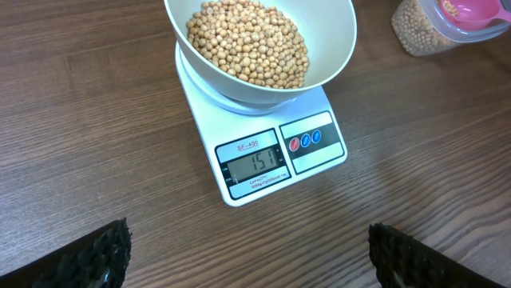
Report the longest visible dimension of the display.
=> Roughly 4.9 cm at its longest.
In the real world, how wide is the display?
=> 2.0 cm or so.
